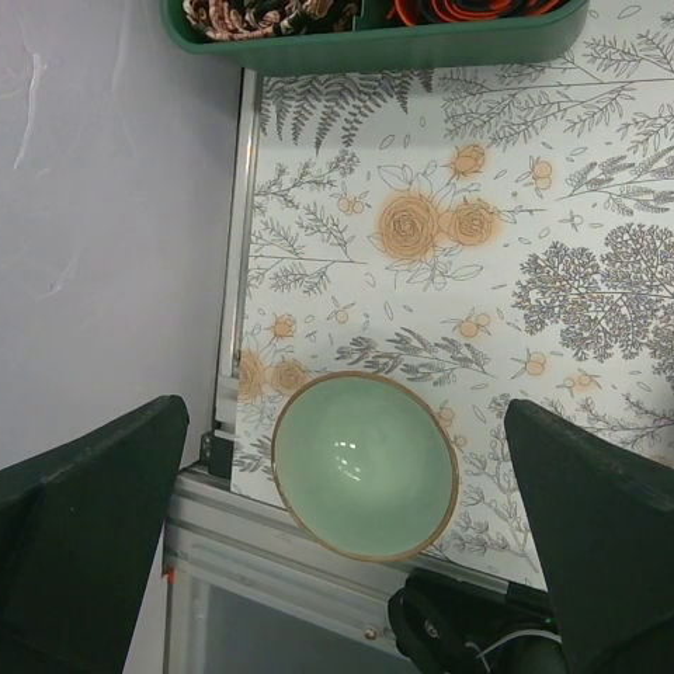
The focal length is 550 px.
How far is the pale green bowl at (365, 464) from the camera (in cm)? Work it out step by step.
True size ~ 11.8 cm
Edges: (365, 374), (365, 559)
Size in pixels = 559 - 374 = 185 px
Distance from the camera = focal length * true size / size in pixels = 550 * 11.8 / 185 = 35.1 cm
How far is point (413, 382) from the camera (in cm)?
38.0
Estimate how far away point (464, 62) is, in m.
0.322
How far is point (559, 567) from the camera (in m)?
0.113
